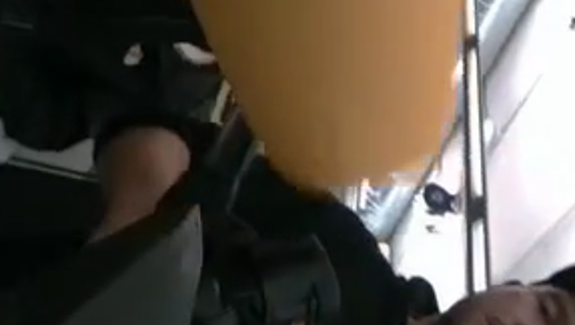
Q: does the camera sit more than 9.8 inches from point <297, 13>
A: No.
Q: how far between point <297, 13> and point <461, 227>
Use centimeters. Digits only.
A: 417.0
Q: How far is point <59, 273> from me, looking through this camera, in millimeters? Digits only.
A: 82
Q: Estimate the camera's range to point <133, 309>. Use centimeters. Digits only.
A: 8.5
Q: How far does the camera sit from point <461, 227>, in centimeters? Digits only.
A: 413.0
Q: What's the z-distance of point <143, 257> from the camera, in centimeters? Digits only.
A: 8.7
